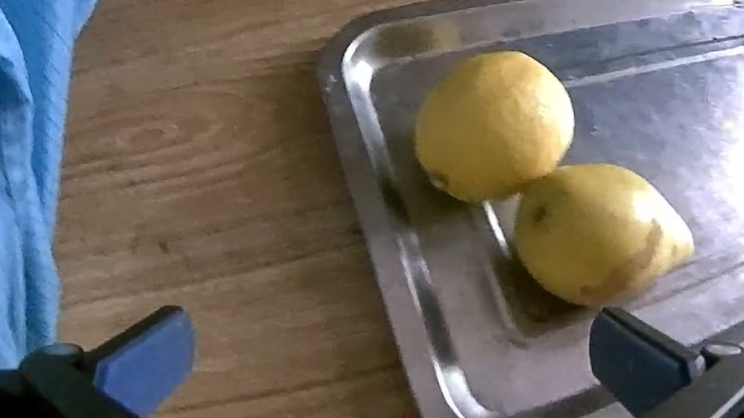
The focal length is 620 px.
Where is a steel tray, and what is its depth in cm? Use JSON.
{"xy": [710, 82], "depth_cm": 29.8}
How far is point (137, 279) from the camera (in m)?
0.234
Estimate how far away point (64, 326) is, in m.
0.222
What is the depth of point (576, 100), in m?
0.287
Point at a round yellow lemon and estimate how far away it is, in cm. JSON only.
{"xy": [495, 123], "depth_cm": 22.2}
